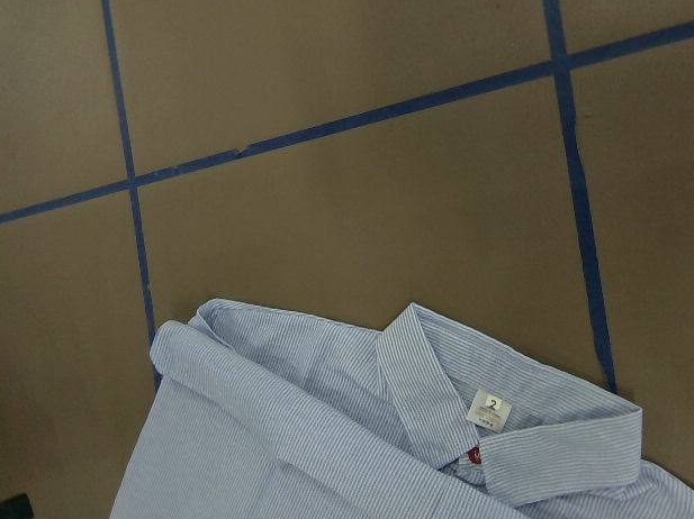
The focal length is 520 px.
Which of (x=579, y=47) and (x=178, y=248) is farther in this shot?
(x=178, y=248)

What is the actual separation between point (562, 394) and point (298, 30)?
34.2 cm

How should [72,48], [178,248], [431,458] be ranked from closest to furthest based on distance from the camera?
[431,458]
[178,248]
[72,48]

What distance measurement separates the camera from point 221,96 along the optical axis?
1.503 feet

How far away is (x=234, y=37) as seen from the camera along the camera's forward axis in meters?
0.450

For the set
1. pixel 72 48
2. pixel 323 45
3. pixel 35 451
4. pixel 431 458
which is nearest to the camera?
pixel 431 458

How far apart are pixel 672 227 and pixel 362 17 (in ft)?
0.872

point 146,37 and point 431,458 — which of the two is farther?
point 146,37

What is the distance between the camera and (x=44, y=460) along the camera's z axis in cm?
57.4

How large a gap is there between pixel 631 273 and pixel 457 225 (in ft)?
0.384

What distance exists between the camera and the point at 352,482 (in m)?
0.381

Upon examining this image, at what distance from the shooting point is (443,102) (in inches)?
14.87

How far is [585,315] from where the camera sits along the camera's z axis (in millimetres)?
345

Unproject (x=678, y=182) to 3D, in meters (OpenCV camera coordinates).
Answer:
(0.206, -0.048, 0.319)

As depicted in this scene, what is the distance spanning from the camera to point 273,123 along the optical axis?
43.7 centimetres

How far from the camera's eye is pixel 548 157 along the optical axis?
350 millimetres

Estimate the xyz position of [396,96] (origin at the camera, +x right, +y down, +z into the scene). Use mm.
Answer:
(37, -124, 392)

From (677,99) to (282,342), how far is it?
330mm

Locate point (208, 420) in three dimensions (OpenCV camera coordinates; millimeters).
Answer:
(-123, 143, 465)

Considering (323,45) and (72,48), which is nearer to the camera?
(323,45)

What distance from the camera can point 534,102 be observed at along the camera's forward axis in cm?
35.2

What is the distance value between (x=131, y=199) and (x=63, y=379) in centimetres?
21.2

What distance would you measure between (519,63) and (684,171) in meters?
0.126
